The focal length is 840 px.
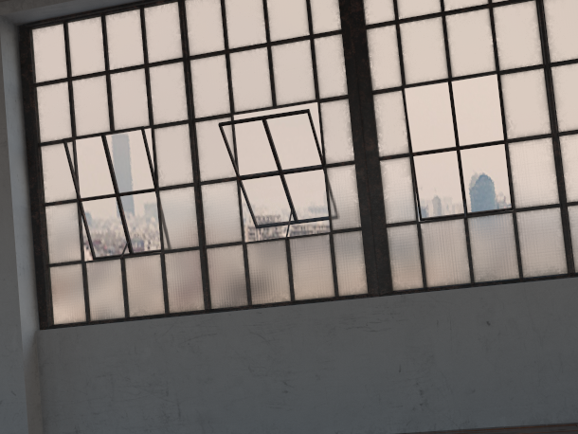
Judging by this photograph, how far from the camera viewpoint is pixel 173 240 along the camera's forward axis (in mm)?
5939

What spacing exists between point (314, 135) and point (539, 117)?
145 centimetres

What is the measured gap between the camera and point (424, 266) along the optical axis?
17.9ft

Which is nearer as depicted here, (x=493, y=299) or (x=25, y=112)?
(x=493, y=299)

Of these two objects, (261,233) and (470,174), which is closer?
(470,174)

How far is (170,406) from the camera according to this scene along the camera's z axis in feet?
18.9

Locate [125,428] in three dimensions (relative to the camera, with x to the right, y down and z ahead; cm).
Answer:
(-114, 148, 582)

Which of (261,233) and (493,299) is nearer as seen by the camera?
(493,299)

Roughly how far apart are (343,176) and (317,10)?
116 cm

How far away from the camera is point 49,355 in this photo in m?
6.02

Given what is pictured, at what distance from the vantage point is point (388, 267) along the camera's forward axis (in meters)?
5.51

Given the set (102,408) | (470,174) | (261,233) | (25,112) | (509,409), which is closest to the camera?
(509,409)

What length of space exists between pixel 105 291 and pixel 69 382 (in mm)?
692

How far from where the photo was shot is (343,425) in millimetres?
5436

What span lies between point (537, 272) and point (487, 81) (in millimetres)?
1248

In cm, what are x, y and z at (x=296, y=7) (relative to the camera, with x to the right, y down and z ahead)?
(5, -144, 586)

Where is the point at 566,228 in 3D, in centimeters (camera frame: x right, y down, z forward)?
(174, 7, 524)

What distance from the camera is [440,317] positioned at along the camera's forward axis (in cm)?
534

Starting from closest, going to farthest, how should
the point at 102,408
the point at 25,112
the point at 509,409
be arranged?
the point at 509,409
the point at 102,408
the point at 25,112

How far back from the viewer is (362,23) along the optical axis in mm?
5704

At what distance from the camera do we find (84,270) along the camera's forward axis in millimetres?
6082

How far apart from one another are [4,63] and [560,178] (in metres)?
3.95

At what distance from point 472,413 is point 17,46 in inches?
165
